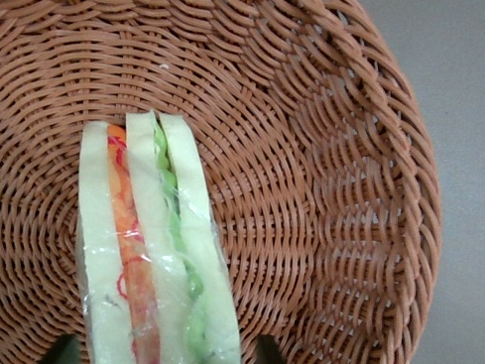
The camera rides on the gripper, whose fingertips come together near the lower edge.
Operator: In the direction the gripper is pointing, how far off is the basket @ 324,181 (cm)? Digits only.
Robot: 4.1
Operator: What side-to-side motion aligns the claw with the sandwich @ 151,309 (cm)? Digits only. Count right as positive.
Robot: -0.3
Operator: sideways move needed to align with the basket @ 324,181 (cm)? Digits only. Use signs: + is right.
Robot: +7.6
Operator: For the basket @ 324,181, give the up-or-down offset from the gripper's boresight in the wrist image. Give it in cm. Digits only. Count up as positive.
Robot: +6.9
